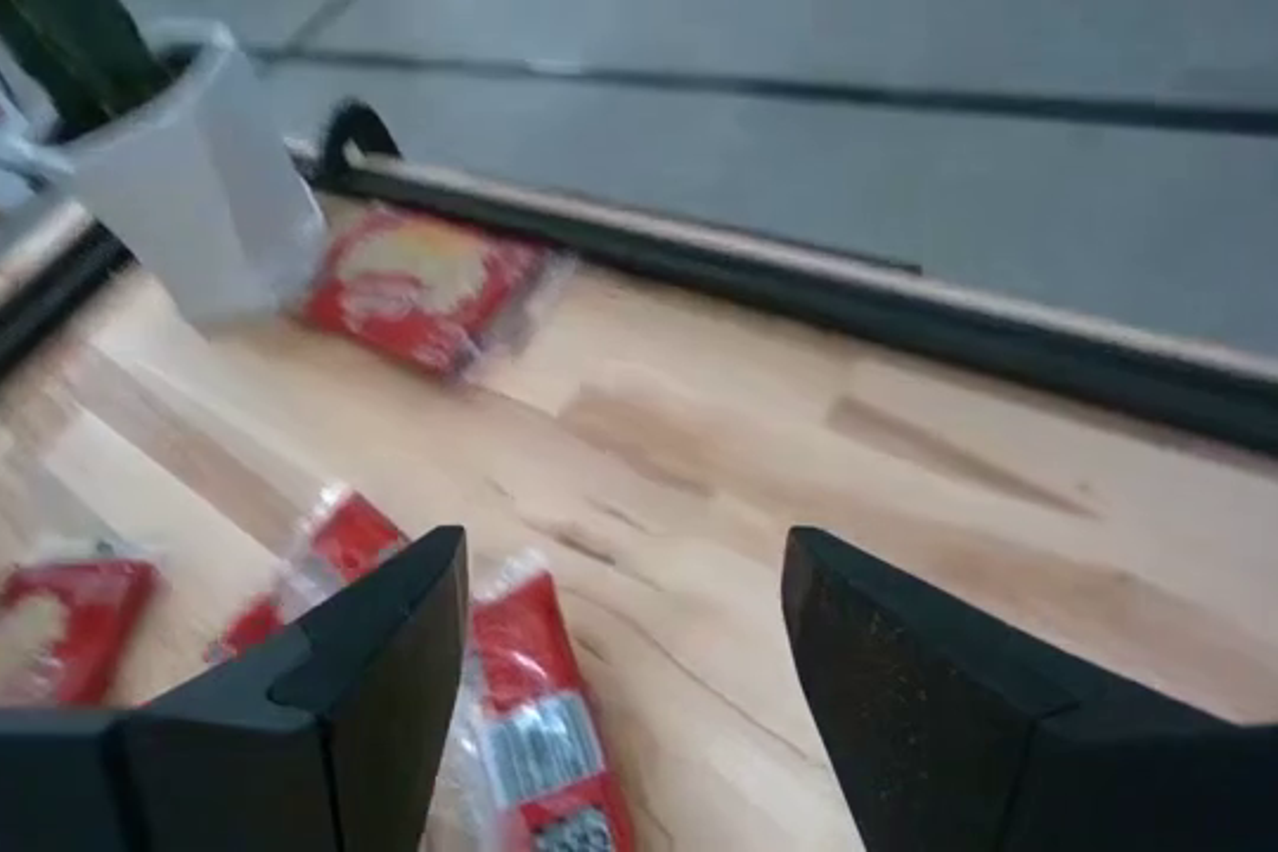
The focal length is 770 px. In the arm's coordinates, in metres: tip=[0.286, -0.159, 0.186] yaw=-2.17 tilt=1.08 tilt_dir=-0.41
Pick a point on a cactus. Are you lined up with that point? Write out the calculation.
Cactus: pixel (209, 173)
Going straight down, the gripper lands at: (794, 842)
Error right in the picture ≈ -0.254 m
Error up in the picture ≈ 0.342 m
Picture right, in the arm's axes = (cos(yaw), sin(yaw)) = (cos(-2.17), sin(-2.17)) = (-0.564, -0.826)
Picture up, in the arm's axes = (-sin(yaw), cos(yaw)) = (0.826, -0.564)
Move = error right × picture right + error up × picture up = -0.254 × (-0.564, -0.826) + 0.342 × (0.826, -0.564) = (0.426, 0.017) m
Goal = tip + move = (0.286, -0.159) + (0.426, 0.017) = (0.712, -0.142) m
Distance to move = √(0.426² + 0.017²) = 0.426 m
Lined up (within 0.02 m)? 0.426 ≥ 0.02, so no
